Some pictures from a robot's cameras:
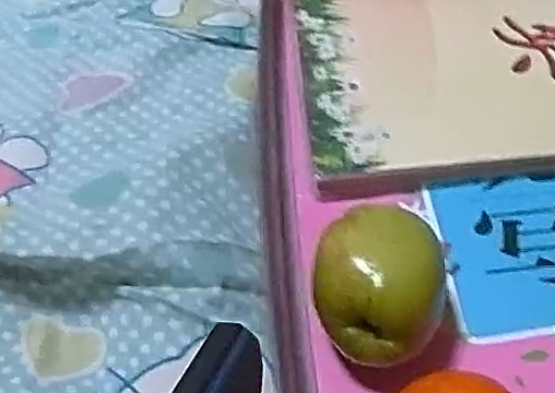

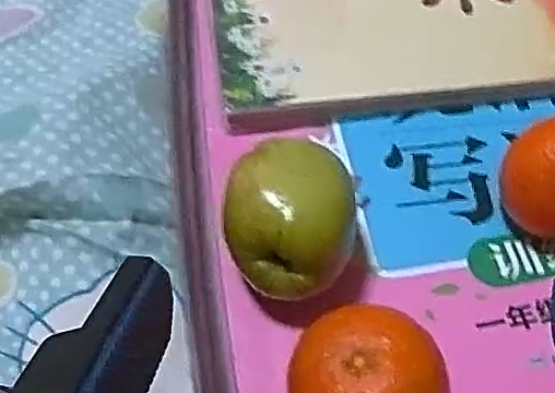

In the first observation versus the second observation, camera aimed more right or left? left
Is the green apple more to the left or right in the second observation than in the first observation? left
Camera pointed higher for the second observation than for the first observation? no
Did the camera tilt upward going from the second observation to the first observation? yes
